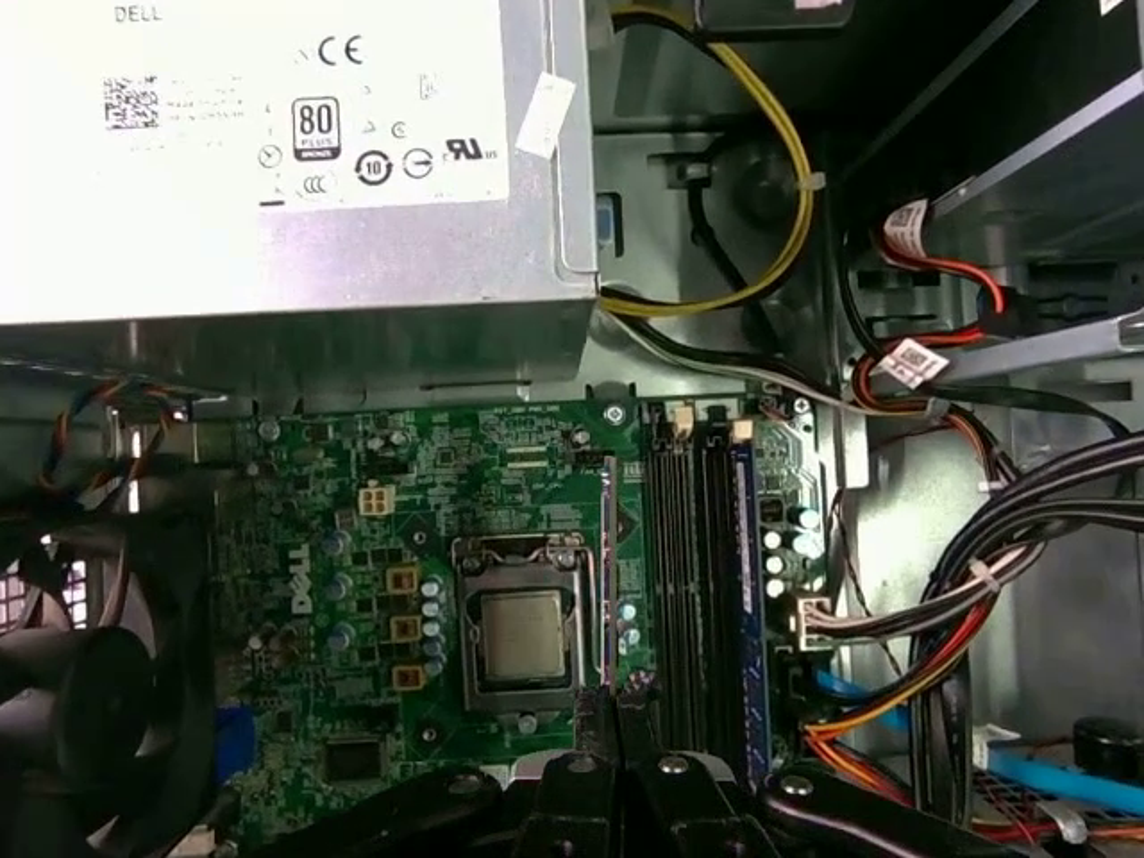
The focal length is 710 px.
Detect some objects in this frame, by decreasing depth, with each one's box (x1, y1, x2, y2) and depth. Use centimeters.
black cable: [686, 181, 783, 354], 28.4 cm
green motherboard: [213, 399, 822, 845], 27.0 cm
silver CPU processor: [452, 533, 597, 717], 26.5 cm
black cable: [622, 316, 838, 399], 26.2 cm
blue cable: [817, 670, 1144, 817], 23.7 cm
black cable: [910, 500, 1144, 824], 22.4 cm
black cable: [815, 542, 1044, 701], 22.2 cm
red cable: [976, 822, 1058, 842], 22.0 cm
black cable: [924, 433, 1144, 599], 20.7 cm
red cable: [874, 234, 1006, 315], 20.4 cm
black cable: [820, 499, 1144, 719], 19.6 cm
black cooling fan: [0, 517, 213, 858], 16.9 cm
silver CPU processor: [0, 0, 597, 395], 13.1 cm

